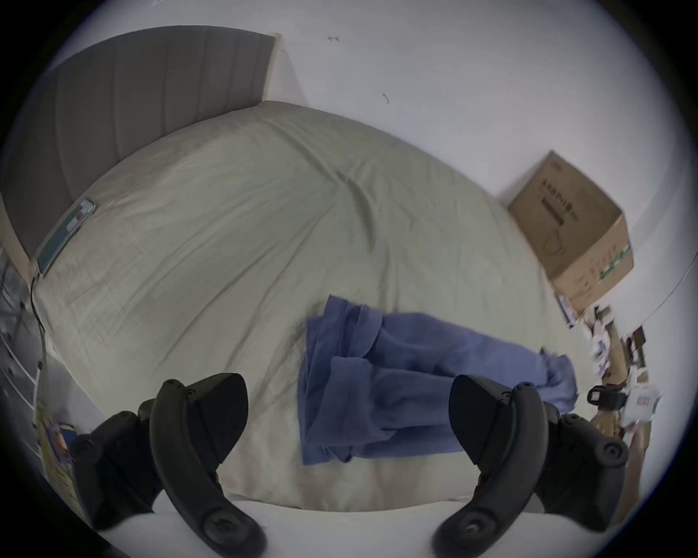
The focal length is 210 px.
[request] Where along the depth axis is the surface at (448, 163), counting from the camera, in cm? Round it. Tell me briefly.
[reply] The camera is separated from the surface at (448, 163) by 90 centimetres.
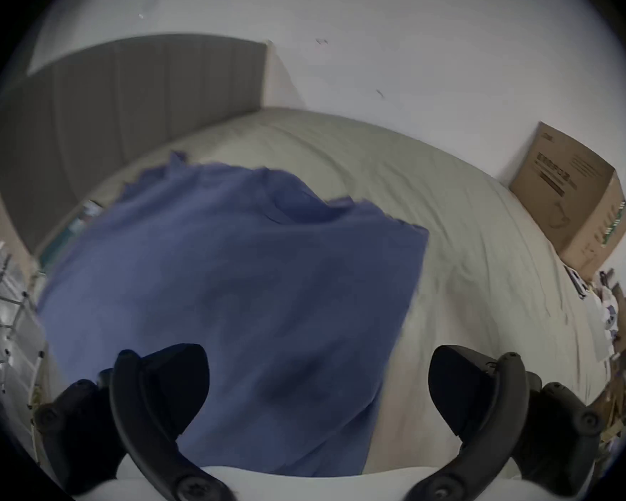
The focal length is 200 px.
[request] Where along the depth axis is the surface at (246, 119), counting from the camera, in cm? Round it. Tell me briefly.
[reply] The camera is separated from the surface at (246, 119) by 50 centimetres.
